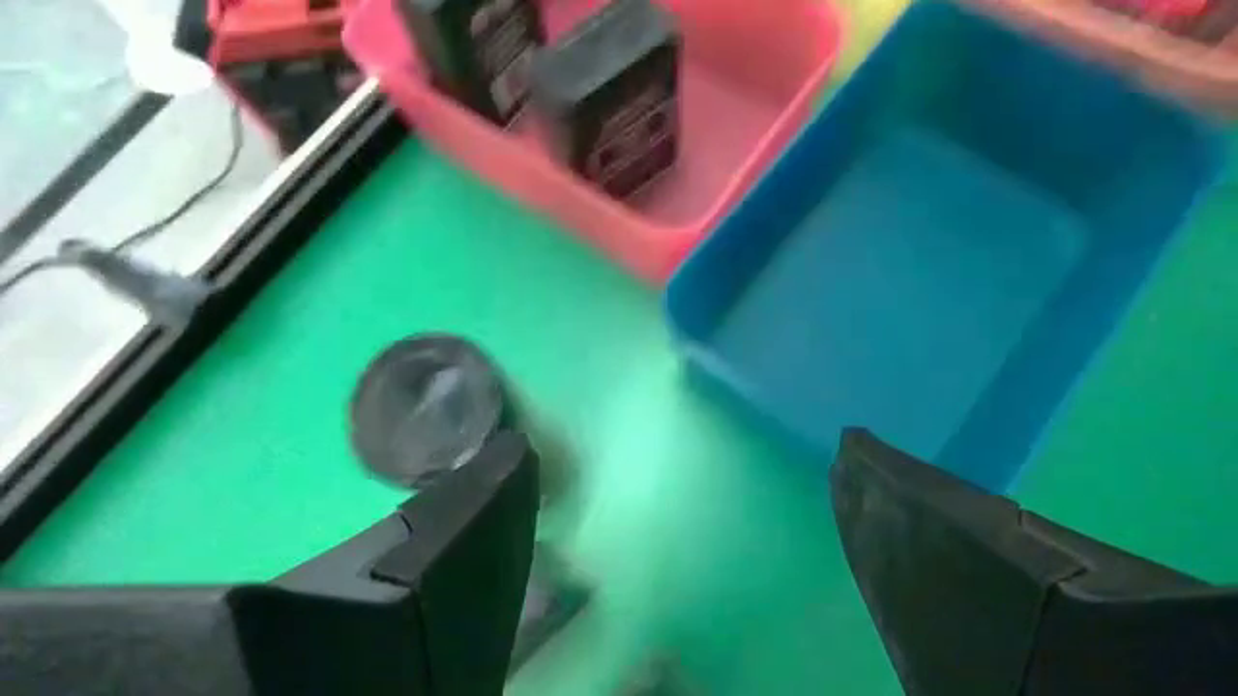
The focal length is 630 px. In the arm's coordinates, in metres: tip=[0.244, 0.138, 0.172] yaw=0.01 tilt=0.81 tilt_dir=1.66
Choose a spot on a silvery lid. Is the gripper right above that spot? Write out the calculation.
Silvery lid: at (428, 405)
Where the gripper would land: (684, 578)
Offset right in the image ≈ -0.070 m
Offset up in the image ≈ 0.034 m
Image right, in the arm's axes = (cos(yaw), sin(yaw)) = (cos(0.01), sin(0.01)) = (1.000, 0.010)
Image up, in the arm's axes = (-sin(yaw), cos(yaw)) = (-0.010, 1.000)
Move = offset right * image right + offset up * image up = -0.070 * (1.000, 0.010) + 0.034 * (-0.010, 1.000) = (-0.070, 0.033) m
Target = tip + move = (0.244, 0.138) + (-0.070, 0.033) = (0.174, 0.171) m
Distance to move = sqrt((-0.070)^2 + 0.033^2) = 0.077 m
Lined up (within 0.02 m)? 0.077 >= 0.02, so no
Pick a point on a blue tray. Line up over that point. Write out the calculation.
Blue tray: at (929, 252)
Where the gripper would land: (684, 578)
Offset right in the image ≈ 0.120 m
Offset up in the image ≈ 0.142 m
Image right, in the arm's axes = (cos(yaw), sin(yaw)) = (cos(0.01), sin(0.01)) = (1.000, 0.010)
Image up, in the arm's axes = (-sin(yaw), cos(yaw)) = (-0.010, 1.000)
Move = offset right * image right + offset up * image up = 0.120 * (1.000, 0.010) + 0.142 * (-0.010, 1.000) = (0.119, 0.143) m
Target = tip + move = (0.244, 0.138) + (0.119, 0.143) = (0.363, 0.281) m
Distance to move = sqrt(0.119^2 + 0.143^2) = 0.186 m
Lined up to begin with (within 0.02 m)? 0.186 >= 0.02, so no
